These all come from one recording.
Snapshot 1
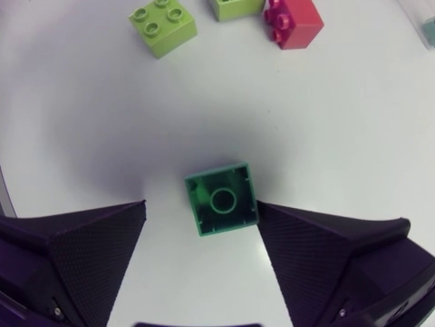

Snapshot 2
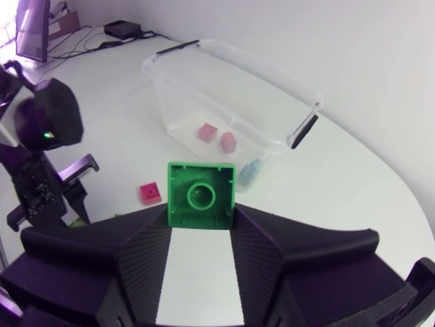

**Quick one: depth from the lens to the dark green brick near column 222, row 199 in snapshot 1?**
about 0.109m

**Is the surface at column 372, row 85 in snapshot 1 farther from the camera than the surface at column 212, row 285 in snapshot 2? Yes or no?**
no

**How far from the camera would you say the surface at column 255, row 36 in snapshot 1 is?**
about 0.115m

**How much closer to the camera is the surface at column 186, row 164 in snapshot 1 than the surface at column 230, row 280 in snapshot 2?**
0.169m

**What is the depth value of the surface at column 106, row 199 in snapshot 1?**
about 0.123m

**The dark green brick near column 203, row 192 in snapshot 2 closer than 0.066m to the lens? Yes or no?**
no

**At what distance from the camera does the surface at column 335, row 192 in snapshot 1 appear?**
about 0.122m

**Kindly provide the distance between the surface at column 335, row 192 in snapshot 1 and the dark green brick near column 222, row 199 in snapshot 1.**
about 0.077m

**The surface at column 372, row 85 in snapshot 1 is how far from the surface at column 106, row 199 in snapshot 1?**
about 0.212m

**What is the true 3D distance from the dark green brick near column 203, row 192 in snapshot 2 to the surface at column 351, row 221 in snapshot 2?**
about 0.417m

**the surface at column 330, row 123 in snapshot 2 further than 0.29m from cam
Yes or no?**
yes

